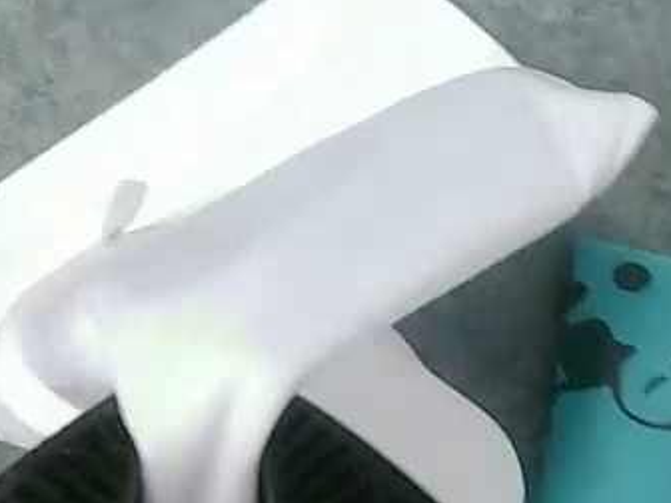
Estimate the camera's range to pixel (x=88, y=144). Approximately 10.8 in.
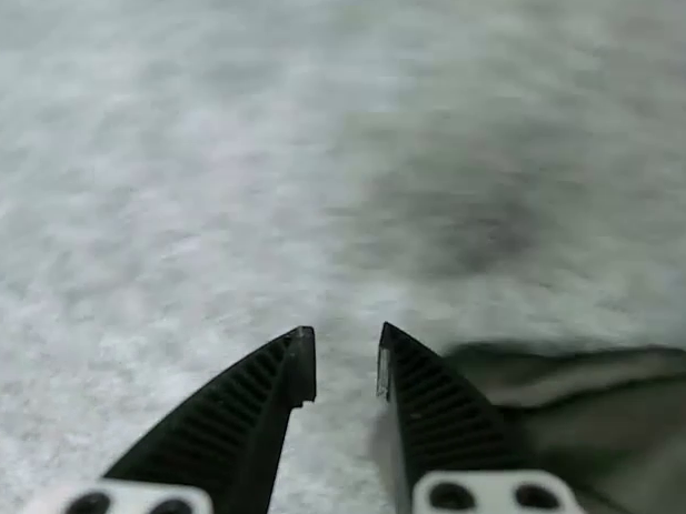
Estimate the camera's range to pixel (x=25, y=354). Approximately 6.0 in.
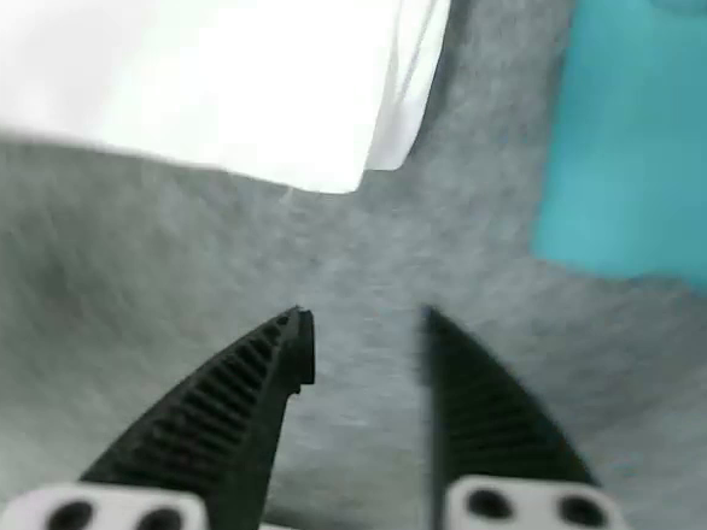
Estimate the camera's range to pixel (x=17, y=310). Approximately 9.3 in.
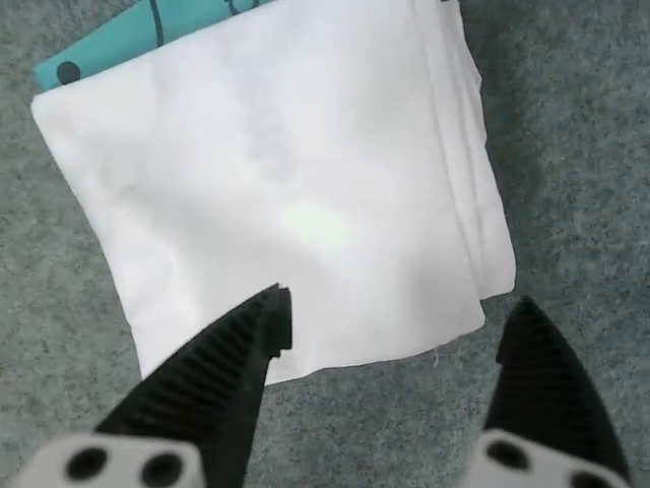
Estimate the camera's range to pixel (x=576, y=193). Approximately 8.7 in.
